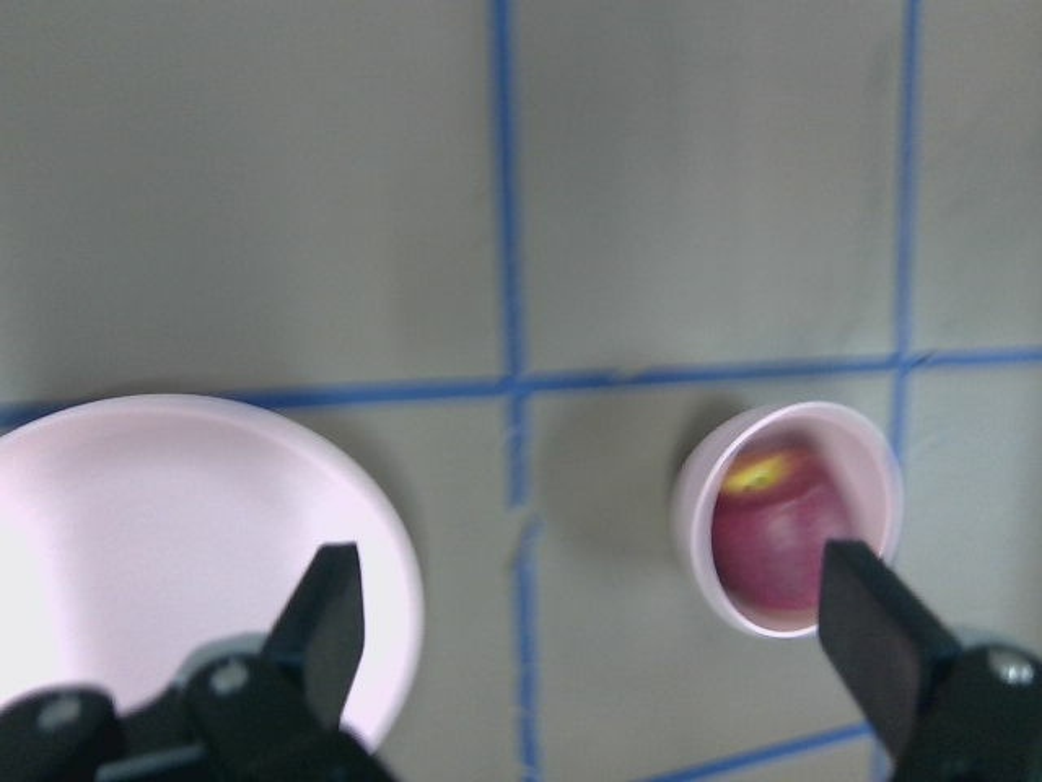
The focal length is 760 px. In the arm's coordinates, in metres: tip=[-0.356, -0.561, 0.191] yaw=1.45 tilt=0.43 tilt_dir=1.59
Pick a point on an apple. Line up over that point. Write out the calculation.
Apple: at (779, 509)
Spot straight below the gripper: (389, 421)
Gap right in the picture ≈ 0.187 m
Gap up in the picture ≈ -0.057 m
Picture right, in the arm's axes = (cos(yaw), sin(yaw)) = (cos(1.45), sin(1.45)) = (0.121, 0.993)
Picture up, in the arm's axes = (-sin(yaw), cos(yaw)) = (-0.993, 0.121)
Move = gap right * picture right + gap up * picture up = 0.187 * (0.121, 0.993) + (-0.057) * (-0.993, 0.121) = (0.079, 0.179) m
Goal = tip + move = (-0.356, -0.561) + (0.079, 0.179) = (-0.277, -0.382) m
Distance to move = sqrt(0.079^2 + 0.179^2) = 0.196 m
Lined up to begin with (within 0.02 m)? 0.196 >= 0.02, so no
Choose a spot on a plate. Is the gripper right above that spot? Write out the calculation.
Plate: at (165, 520)
Spot straight below the gripper: (389, 421)
Gap right in the picture ≈ -0.090 m
Gap up in the picture ≈ -0.030 m
Picture right, in the arm's axes = (cos(yaw), sin(yaw)) = (cos(1.45), sin(1.45)) = (0.121, 0.993)
Picture up, in the arm's axes = (-sin(yaw), cos(yaw)) = (-0.993, 0.121)
Move = gap right * picture right + gap up * picture up = -0.090 * (0.121, 0.993) + (-0.030) * (-0.993, 0.121) = (0.019, -0.093) m
Goal = tip + move = (-0.356, -0.561) + (0.019, -0.093) = (-0.337, -0.654) m
Distance to move = sqrt(0.019^2 + (-0.093)^2) = 0.095 m
Lined up (within 0.02 m)? 0.095 >= 0.02, so no
